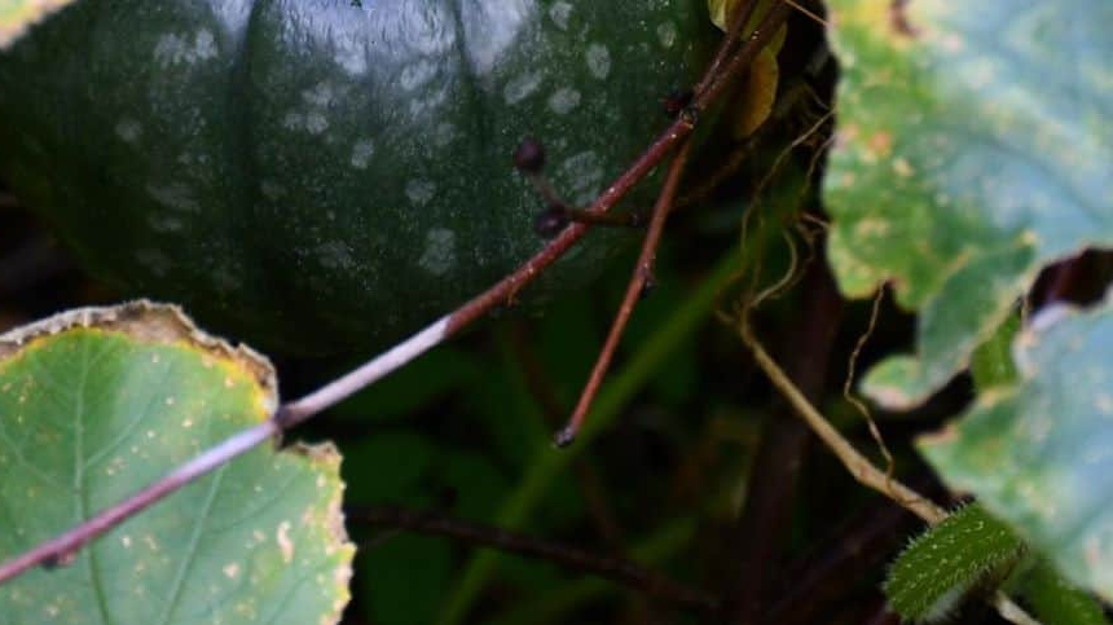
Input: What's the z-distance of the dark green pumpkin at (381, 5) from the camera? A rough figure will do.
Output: 61 cm.
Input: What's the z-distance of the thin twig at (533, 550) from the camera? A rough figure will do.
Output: 74 cm.
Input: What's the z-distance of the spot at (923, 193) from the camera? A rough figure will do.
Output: 52 cm.
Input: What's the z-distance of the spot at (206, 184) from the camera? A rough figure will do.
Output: 62 cm.
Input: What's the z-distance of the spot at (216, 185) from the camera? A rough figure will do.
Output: 62 cm.
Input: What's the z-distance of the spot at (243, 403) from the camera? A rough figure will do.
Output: 57 cm.
